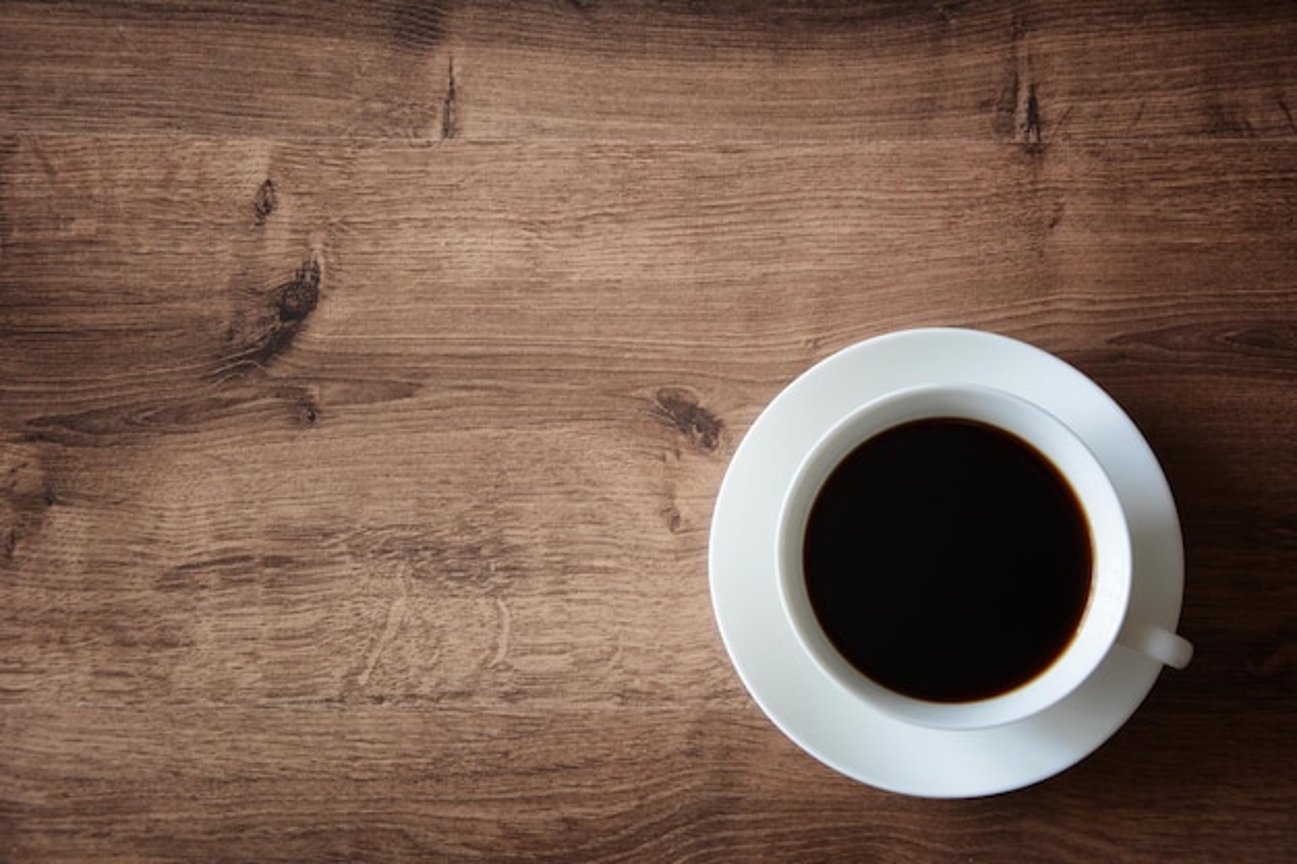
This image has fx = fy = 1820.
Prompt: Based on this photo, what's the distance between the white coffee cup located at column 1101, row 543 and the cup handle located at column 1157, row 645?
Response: 3.4cm.

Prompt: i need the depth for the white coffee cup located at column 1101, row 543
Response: 54.0cm.

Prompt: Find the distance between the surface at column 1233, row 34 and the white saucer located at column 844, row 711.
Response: 26.3cm.

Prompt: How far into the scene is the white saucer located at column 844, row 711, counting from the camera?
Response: 56.5cm.

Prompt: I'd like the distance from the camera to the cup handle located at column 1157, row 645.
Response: 52.7cm.

